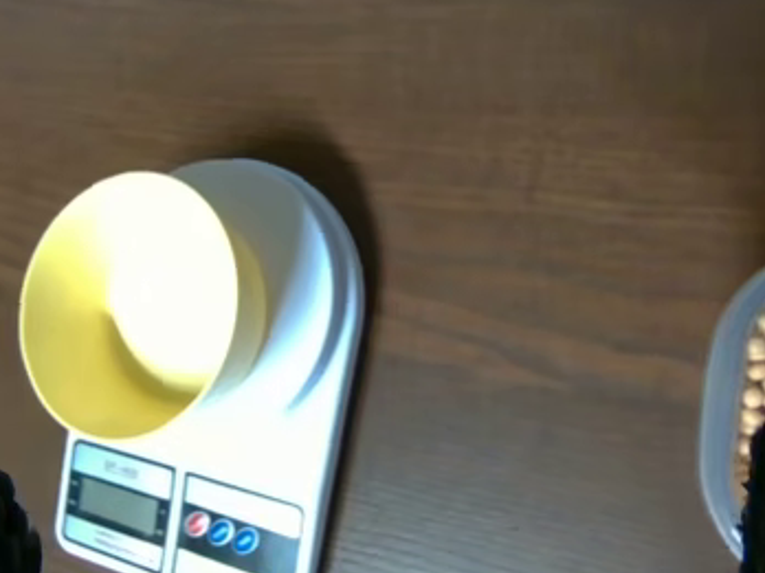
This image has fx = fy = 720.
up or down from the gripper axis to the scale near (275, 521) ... down
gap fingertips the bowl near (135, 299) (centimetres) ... 28.3
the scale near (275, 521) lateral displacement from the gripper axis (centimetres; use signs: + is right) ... -4.4
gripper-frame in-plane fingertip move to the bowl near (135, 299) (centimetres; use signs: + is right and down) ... -11.6, 8.7
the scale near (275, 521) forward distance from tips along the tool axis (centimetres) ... 18.3
